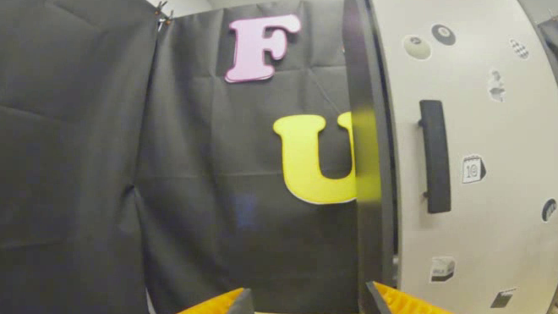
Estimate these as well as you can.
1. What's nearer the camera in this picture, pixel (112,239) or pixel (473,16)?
Pixel (473,16)
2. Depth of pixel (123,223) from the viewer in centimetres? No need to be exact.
About 81 centimetres
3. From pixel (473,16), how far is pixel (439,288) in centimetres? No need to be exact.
About 48 centimetres
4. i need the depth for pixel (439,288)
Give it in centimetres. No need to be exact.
About 28 centimetres
